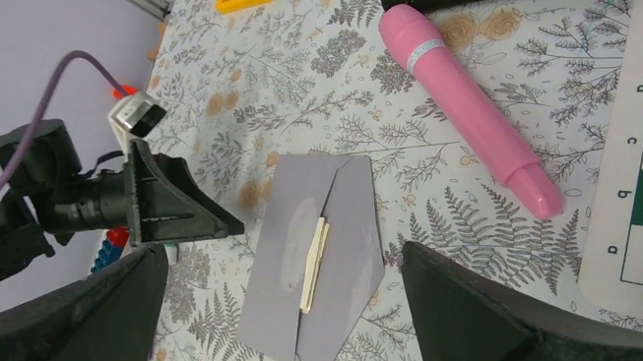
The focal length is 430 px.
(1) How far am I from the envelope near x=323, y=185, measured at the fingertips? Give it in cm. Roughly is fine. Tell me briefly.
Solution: About 31 cm.
